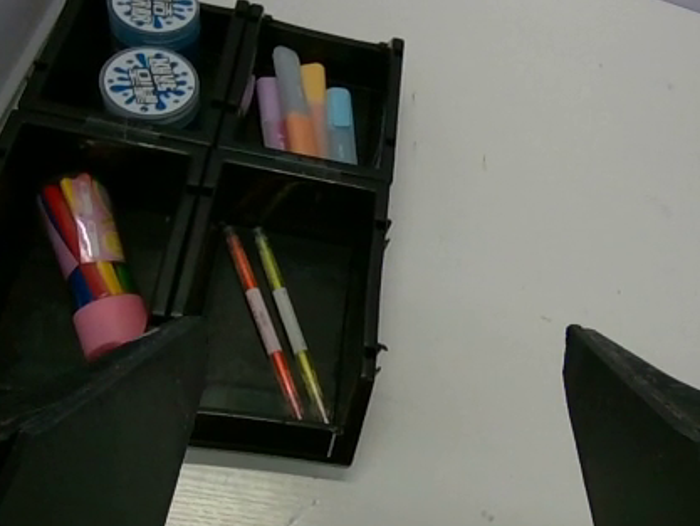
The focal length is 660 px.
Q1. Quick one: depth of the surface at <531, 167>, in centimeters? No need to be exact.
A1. 58

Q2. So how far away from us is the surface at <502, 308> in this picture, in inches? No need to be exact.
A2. 20

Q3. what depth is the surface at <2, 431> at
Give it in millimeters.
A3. 86

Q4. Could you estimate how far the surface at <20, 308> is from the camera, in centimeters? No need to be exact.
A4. 44

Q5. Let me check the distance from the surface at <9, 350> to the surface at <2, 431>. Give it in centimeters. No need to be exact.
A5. 38

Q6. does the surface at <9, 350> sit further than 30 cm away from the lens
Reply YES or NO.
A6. YES

